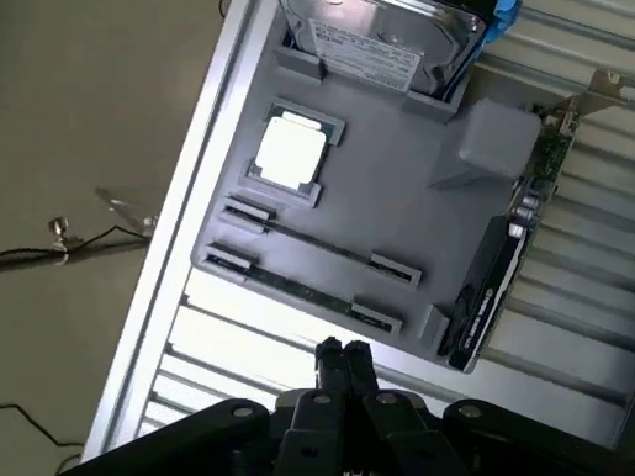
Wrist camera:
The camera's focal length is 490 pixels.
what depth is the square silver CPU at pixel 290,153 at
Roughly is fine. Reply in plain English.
About 337 millimeters.
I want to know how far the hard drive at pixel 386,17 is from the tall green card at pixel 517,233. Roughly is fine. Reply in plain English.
I get 138 millimeters.
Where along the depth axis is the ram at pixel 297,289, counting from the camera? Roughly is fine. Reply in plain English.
Estimated at 346 millimeters.
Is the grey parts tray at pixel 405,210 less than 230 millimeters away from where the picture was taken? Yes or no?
No.
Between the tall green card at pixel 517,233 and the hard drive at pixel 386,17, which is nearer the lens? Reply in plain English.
The hard drive, it seems.
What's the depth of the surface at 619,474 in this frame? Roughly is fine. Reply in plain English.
It's roughly 83 millimeters from the lens.
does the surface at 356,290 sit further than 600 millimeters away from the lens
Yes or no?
No.
